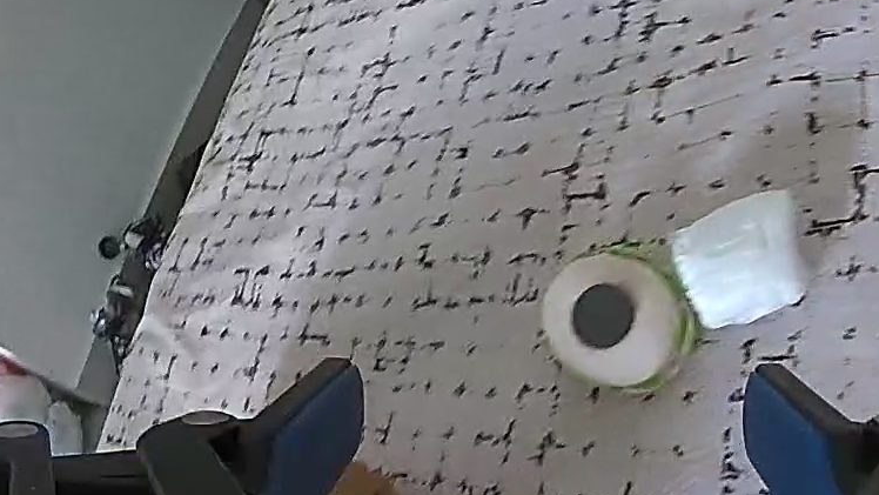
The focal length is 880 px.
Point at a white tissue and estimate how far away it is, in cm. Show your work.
Location: (736, 262)
Opposite edges: (683, 287), (796, 238)
Size in pixels = sqrt((796 - 683)^2 + (287 - 238)^2) = 123 px
True size: about 4.3 cm
Depth = focal length * true size / size in pixels = 880 * 4.3 / 123 = 30.8 cm
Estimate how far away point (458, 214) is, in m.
0.43
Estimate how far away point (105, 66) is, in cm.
146.4
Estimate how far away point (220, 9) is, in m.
1.70
